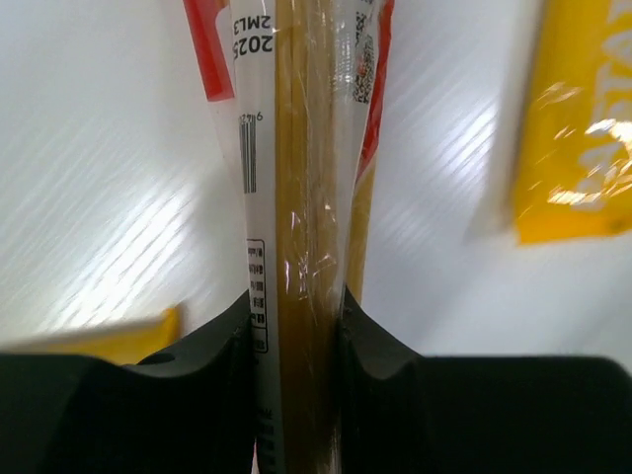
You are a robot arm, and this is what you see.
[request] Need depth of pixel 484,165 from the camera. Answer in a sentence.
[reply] It's roughly 175 millimetres from the lens.
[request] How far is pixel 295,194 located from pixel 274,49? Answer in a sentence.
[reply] I get 37 millimetres.
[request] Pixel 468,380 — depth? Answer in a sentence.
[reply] I'd estimate 33 millimetres.
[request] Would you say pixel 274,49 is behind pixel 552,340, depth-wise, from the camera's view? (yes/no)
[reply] No.
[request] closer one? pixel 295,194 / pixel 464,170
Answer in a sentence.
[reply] Pixel 295,194 is closer to the camera.
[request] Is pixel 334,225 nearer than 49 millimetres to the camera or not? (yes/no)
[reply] No.
